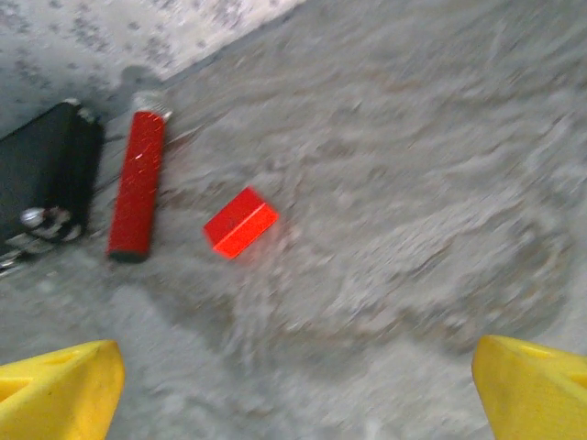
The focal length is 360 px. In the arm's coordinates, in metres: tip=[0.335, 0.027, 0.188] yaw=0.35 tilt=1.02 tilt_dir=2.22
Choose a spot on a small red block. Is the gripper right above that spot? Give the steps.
Small red block: at (239, 224)
Going straight down, the gripper lands at: (417, 391)
Offset right in the picture ≈ -0.120 m
Offset up in the picture ≈ 0.136 m
Picture right, in the arm's axes = (cos(yaw), sin(yaw)) = (cos(0.35), sin(0.35)) = (0.939, 0.343)
Picture up, in the arm's axes = (-sin(yaw), cos(yaw)) = (-0.343, 0.939)
Move = offset right × picture right + offset up × picture up = -0.120 × (0.939, 0.343) + 0.136 × (-0.343, 0.939) = (-0.159, 0.087) m
Goal = tip + move = (0.335, 0.027) + (-0.159, 0.087) = (0.176, 0.114) m
Length of the move = √((-0.159)² + 0.087²) = 0.181 m
Lined up (within 0.02 m)? 0.181 ≥ 0.02, so no
